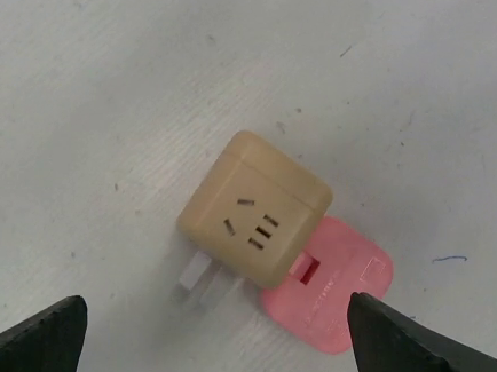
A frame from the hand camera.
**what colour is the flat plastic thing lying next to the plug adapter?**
pink, kind of coral

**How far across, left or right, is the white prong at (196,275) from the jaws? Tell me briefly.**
About 18 millimeters left.

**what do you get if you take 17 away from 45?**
45 minus 17 is 28.

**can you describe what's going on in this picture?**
a tan-yellow plug adapter with slots on its face and pale prongs sits on a whitish, slightly marked surface. it's touching a pink rounded plastic piece, and there's a small dark blue squiggle off to the right. two dark gripper fingers poke in at the bottom corners.

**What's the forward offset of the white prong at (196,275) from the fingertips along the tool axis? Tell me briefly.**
About 69 millimeters.

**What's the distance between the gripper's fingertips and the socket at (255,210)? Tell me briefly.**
66 millimeters away.

